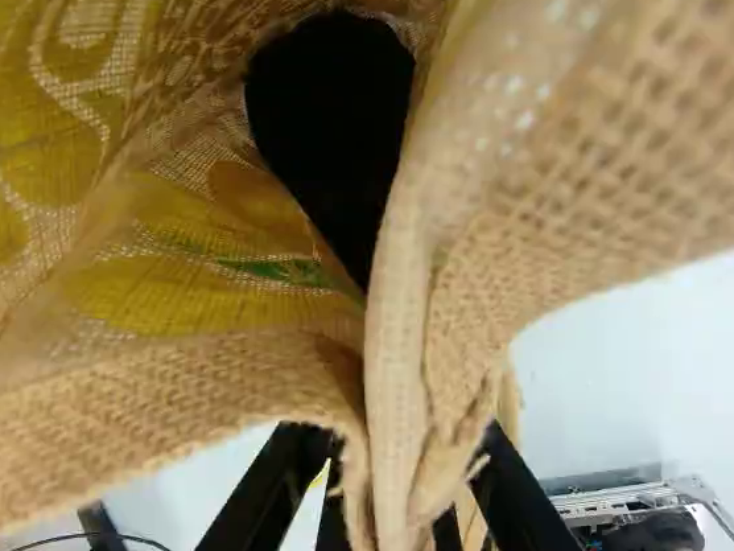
Q1. What depth does the camera see the spot at (722, 420) at? Give it in centimeters.
A1. Roughly 56.7 centimeters.

Q2. Work out whether the spot at (601, 323) or the spot at (353, 505) is the more distant one.
A2. The spot at (601, 323).

Q3. Can you tell how far the spot at (584, 541) is from the camera? Give it in centimeters.
A3. Roughly 58.7 centimeters.

Q4. which is deeper the spot at (580, 481) or the spot at (156, 549)
A4. The spot at (156, 549).

Q5. Does the spot at (555, 385) sit beyond the 30 centimeters mark from the camera? Return a boolean.
A5. True

Q6. From the spot at (584, 541), how far is the spot at (156, 549)? Give it in centimeters.
A6. Roughly 123.8 centimeters.

